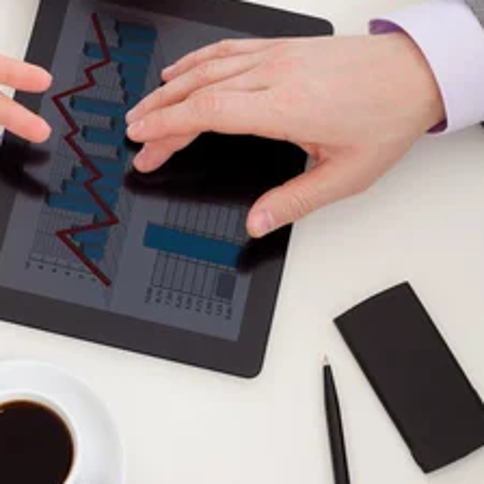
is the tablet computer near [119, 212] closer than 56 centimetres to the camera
no

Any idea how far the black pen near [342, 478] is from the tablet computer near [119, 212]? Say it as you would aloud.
twenty-two centimetres

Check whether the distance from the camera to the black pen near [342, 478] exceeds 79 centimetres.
yes

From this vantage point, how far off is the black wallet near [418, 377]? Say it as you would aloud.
one hundred nine centimetres

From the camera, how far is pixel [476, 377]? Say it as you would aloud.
one hundred nine centimetres

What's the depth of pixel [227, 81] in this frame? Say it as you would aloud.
one hundred fourteen centimetres

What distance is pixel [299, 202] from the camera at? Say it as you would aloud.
one hundred eleven centimetres

